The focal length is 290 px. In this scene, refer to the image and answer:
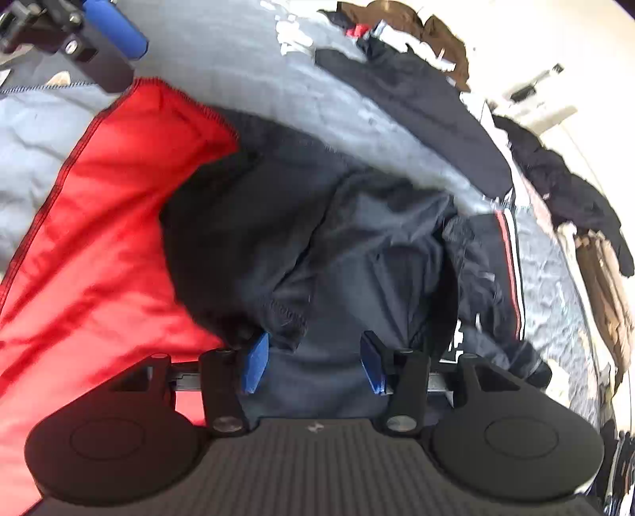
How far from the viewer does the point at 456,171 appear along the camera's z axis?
0.395 meters

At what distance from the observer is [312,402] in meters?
0.151

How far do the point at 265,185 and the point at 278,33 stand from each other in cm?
33.1

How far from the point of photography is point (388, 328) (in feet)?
0.626

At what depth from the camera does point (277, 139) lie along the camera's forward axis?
0.610 ft

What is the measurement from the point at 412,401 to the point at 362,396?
0.113 meters

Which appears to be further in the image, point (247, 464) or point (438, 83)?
point (438, 83)

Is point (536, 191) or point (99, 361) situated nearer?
point (99, 361)

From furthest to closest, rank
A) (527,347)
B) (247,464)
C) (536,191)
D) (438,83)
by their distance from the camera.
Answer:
1. (536,191)
2. (438,83)
3. (527,347)
4. (247,464)

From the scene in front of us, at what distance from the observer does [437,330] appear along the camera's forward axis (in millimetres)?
209

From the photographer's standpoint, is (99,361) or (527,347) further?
(527,347)

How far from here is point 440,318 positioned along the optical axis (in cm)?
21.5

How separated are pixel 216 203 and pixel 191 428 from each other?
4.82 inches

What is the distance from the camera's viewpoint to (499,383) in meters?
0.067

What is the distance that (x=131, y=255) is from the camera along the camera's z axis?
0.133 m

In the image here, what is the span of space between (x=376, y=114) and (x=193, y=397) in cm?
36.8

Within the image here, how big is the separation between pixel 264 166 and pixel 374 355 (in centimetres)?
12.5

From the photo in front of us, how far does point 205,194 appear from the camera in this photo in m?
0.154

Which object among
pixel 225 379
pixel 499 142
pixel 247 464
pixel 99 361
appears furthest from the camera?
pixel 499 142

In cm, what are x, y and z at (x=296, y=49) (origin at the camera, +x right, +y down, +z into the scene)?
(-2.4, -29.8, 32.3)

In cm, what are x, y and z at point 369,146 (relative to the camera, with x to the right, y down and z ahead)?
(5.9, -12.9, 29.3)

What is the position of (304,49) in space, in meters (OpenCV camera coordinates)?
(-0.013, -0.308, 0.334)

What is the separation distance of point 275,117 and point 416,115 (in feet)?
0.758
